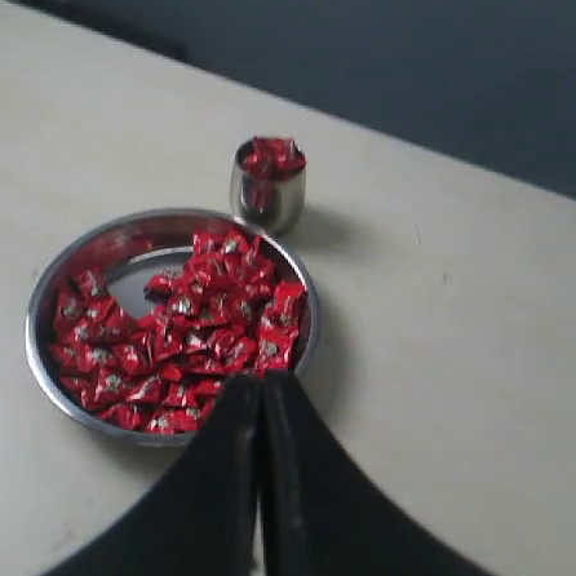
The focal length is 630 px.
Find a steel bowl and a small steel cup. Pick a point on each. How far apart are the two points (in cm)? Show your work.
Steel bowl: at (128, 239), depth ≈ 58.5 cm
Small steel cup: at (267, 198), depth ≈ 57.8 cm
Offset across the image ≈ 13.4 cm
Depth offset = 58.5 - 57.8 = 0.7 cm
Distance = sqrt(offset across the image^2 + depth offset^2) = sqrt(13.4^2 + 0.7^2) = 13.4 cm
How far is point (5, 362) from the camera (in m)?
0.518
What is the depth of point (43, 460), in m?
0.466
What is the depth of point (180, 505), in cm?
7.4
